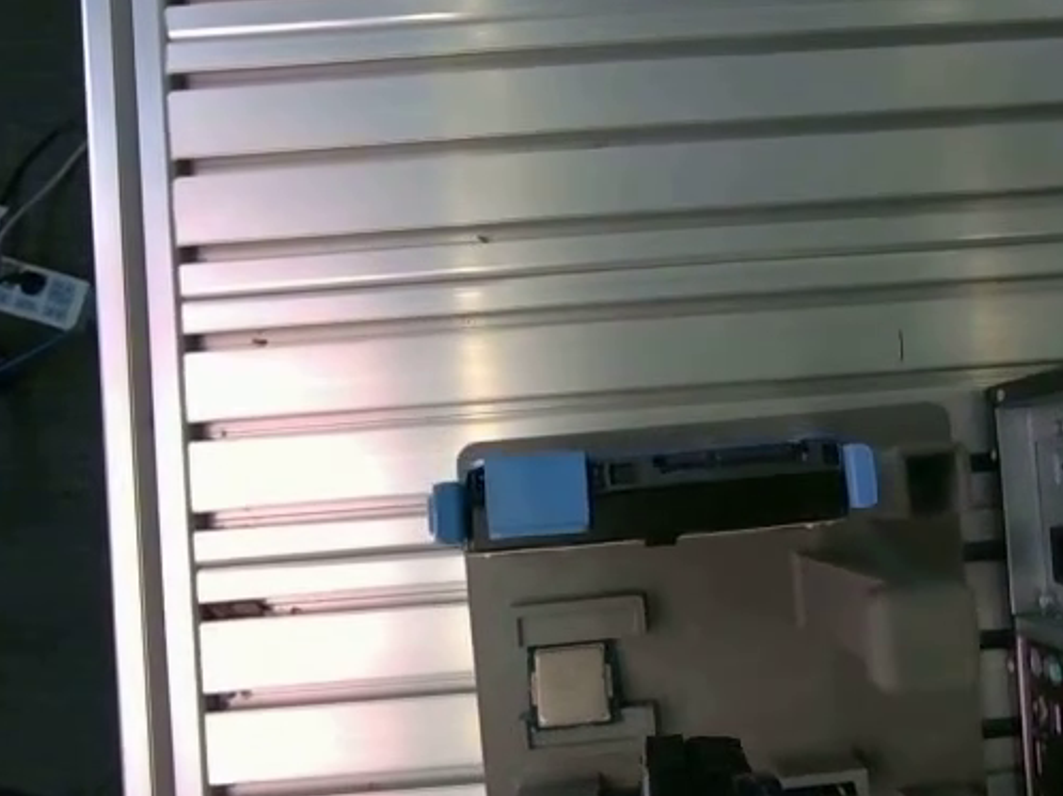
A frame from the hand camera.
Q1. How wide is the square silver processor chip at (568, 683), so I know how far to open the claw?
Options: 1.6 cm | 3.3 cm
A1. 3.3 cm

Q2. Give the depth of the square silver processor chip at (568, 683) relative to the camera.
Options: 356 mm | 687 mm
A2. 356 mm

